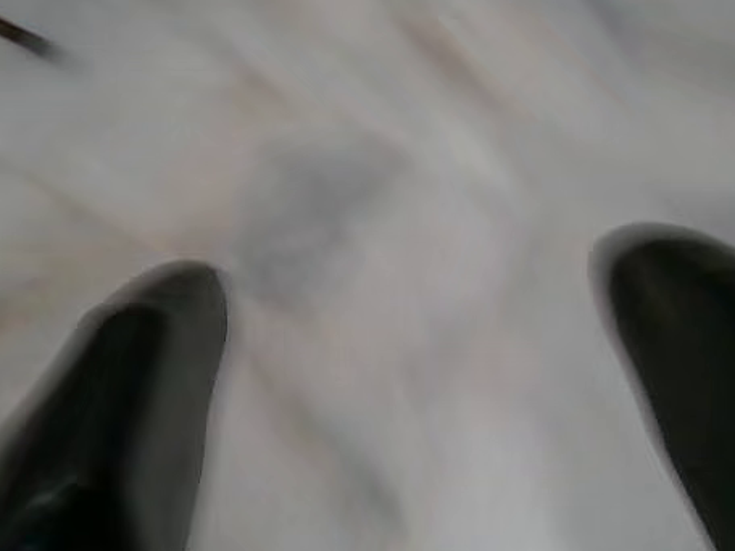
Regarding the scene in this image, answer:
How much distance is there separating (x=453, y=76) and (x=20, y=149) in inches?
21.49

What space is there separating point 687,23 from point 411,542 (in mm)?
731

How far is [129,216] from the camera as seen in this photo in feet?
2.504

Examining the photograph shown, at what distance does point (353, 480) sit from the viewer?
64.5 centimetres

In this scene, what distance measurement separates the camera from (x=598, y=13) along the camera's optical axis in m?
0.861

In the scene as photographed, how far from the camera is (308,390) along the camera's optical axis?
68.2cm

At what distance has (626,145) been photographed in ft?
2.649

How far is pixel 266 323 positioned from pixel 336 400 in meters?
0.119

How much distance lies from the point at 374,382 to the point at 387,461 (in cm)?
8.4

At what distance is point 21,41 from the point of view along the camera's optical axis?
79.3 centimetres

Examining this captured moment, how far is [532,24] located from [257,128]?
37.9 centimetres

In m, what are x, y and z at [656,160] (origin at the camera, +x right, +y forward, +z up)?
(0.349, 0.804, 0.139)

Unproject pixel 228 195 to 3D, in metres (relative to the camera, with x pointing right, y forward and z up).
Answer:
(-0.167, 0.769, 0.095)

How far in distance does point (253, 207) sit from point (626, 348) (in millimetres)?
698

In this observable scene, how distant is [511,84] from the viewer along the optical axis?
2.704 ft

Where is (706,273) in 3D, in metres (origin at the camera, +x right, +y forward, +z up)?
(0.040, 0.079, 0.000)

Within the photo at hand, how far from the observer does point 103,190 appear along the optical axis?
77.1cm

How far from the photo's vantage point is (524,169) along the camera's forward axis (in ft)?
2.604
